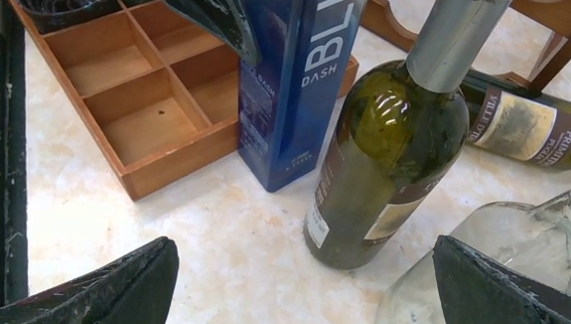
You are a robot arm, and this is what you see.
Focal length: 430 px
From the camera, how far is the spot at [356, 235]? 307mm.
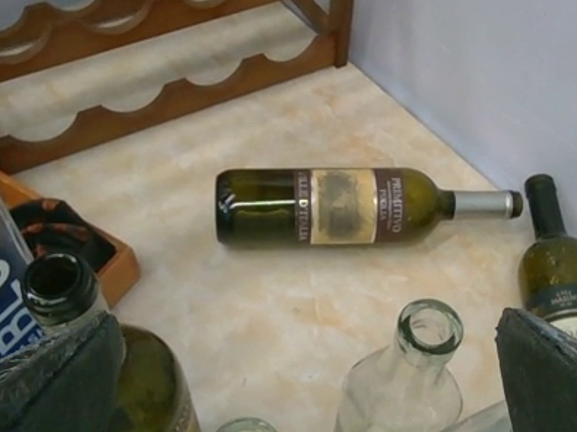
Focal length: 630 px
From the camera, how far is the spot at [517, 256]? 616mm.
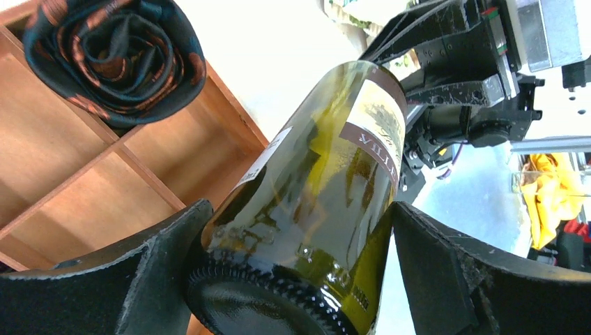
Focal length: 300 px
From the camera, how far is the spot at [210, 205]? 145mm.
